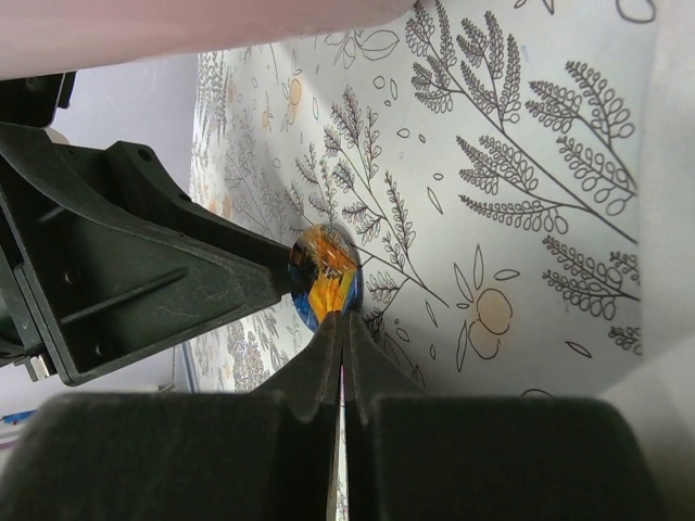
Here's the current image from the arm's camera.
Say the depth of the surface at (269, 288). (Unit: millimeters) about 150 millimeters
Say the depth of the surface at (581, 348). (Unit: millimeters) about 79 millimeters
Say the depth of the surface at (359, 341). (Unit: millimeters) about 109 millimeters
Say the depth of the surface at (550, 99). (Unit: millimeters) about 81 millimeters
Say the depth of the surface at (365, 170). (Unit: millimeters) about 143 millimeters
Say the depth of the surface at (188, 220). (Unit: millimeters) about 193 millimeters
